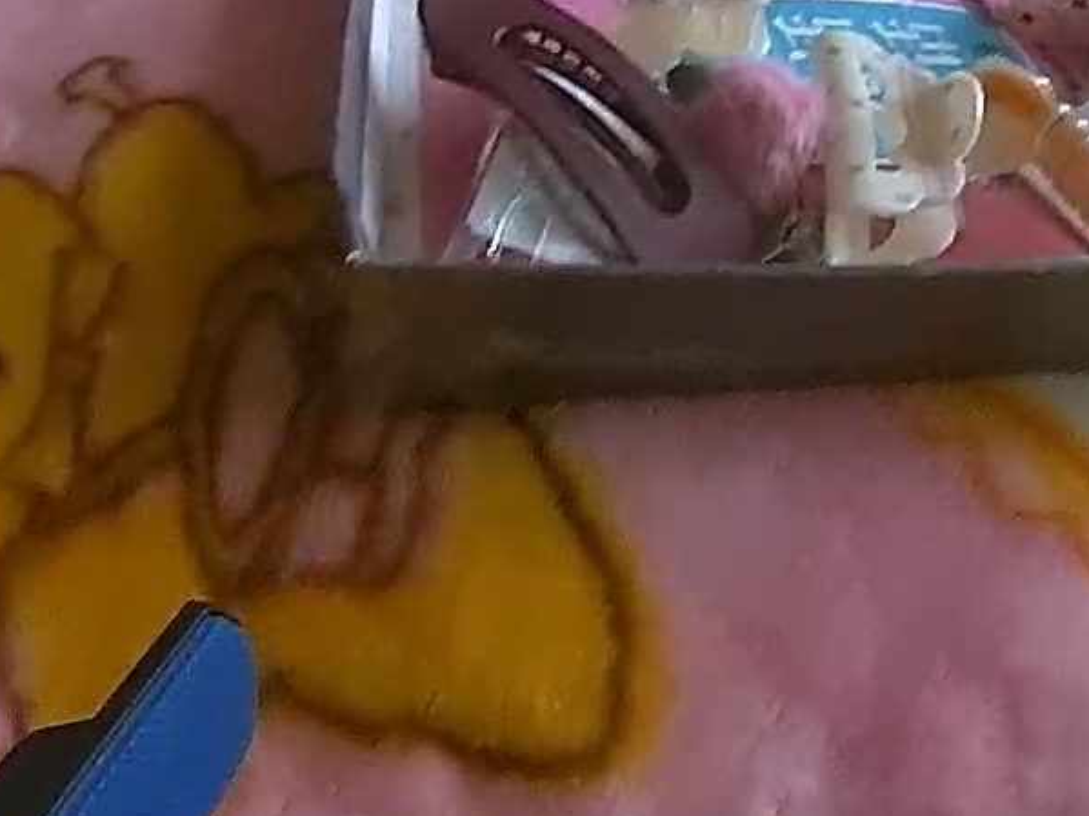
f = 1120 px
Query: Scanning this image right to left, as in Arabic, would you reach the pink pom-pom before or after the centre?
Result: Before.
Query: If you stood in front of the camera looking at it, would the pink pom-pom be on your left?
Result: Yes.
